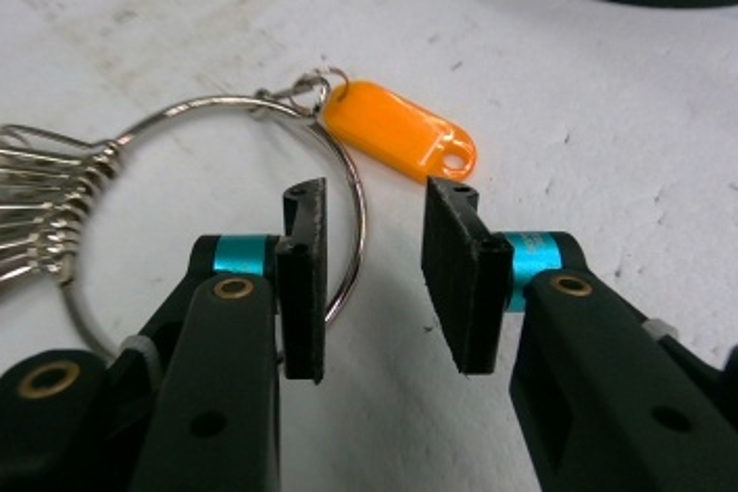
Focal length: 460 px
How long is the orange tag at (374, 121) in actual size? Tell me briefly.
close to 1.8 inches
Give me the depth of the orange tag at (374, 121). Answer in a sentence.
The orange tag at (374, 121) sits about 5.1 inches away.
